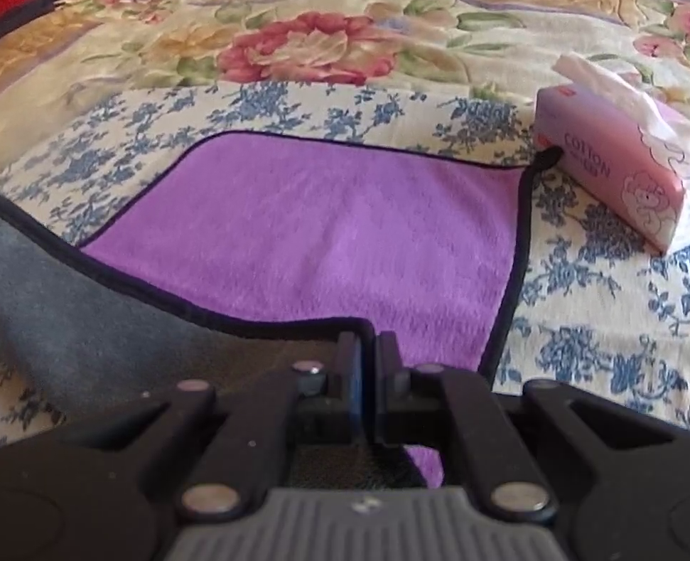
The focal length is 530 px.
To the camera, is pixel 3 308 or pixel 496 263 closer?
pixel 3 308

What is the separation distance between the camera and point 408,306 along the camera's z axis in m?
0.286

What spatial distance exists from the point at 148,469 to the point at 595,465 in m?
0.059

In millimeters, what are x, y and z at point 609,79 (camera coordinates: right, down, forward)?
(179, -133, 305)

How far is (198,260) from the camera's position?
12.95 inches

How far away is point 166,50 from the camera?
72.0 centimetres

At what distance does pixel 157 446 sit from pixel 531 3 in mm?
829

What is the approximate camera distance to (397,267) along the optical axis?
31.1 cm

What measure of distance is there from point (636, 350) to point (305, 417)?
224mm

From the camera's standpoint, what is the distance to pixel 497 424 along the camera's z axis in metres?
0.076

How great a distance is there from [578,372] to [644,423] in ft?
0.639

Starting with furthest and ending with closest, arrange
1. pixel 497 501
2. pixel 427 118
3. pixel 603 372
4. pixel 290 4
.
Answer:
pixel 290 4, pixel 427 118, pixel 603 372, pixel 497 501

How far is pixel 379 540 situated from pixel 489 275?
262 millimetres

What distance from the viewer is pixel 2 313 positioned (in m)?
0.218

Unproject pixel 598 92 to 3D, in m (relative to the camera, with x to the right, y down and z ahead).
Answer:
(0.170, -0.123, 0.307)

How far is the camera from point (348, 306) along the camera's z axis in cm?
29.1

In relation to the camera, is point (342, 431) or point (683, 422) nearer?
point (342, 431)

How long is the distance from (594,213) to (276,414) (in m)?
0.326

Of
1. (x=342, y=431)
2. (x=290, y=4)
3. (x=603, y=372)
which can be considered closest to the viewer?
(x=342, y=431)

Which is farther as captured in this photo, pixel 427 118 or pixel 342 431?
pixel 427 118

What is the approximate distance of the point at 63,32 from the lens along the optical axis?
764 mm

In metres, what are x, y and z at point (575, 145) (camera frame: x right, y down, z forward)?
(0.168, -0.096, 0.350)

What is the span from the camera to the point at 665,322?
0.866 ft
